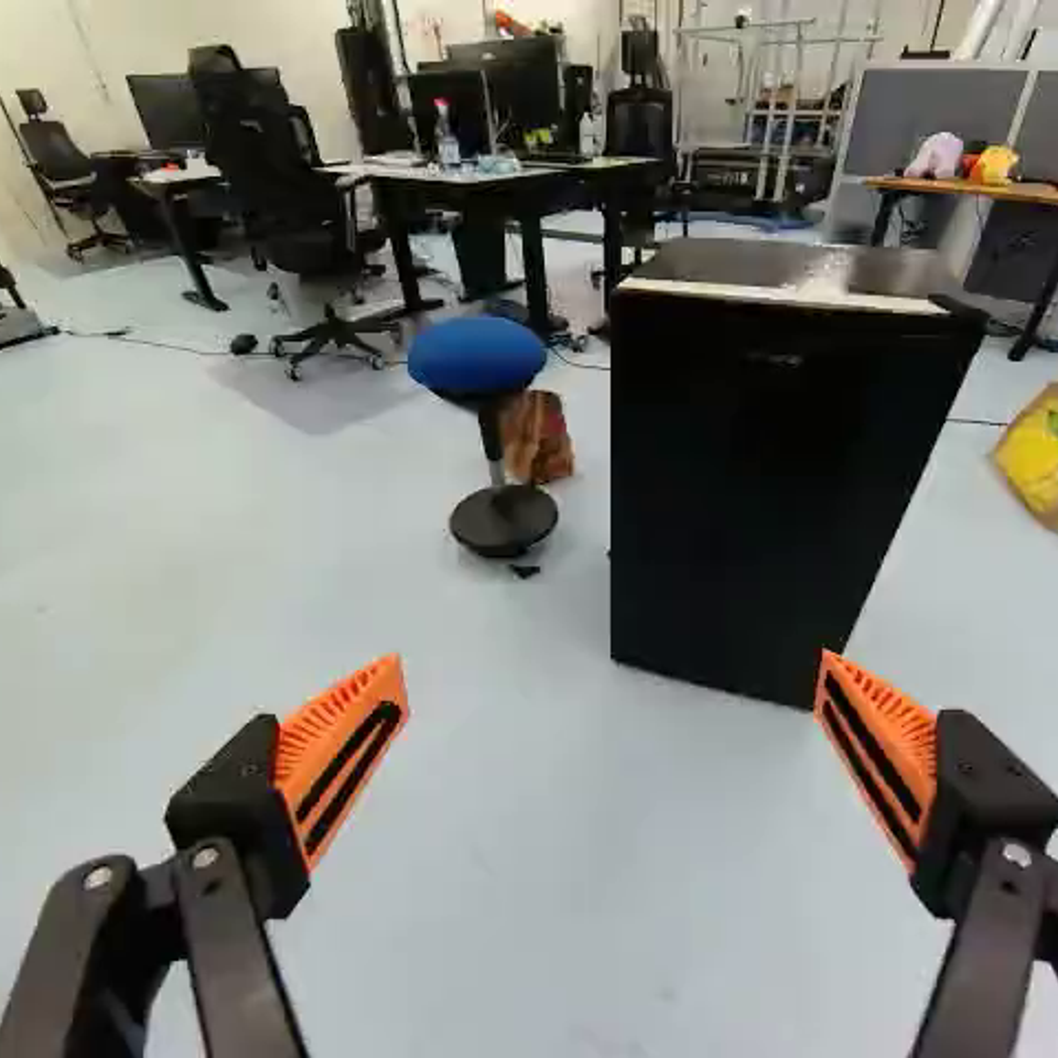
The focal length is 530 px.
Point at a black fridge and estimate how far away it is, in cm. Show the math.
Location: (759, 477)
Opposite edges: (610, 460), (915, 485)
Size in the image = sqrt((915 - 610)^2 + (485 - 460)^2) = 306 px
Real size: about 44.6 cm
Depth = focal length * real size / size in the image = 530 * 44.6 / 306 = 77.2 cm
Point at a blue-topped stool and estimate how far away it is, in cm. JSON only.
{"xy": [479, 360], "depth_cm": 109.9}
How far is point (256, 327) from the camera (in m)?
3.116
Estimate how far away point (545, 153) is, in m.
2.257
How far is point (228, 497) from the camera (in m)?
1.726
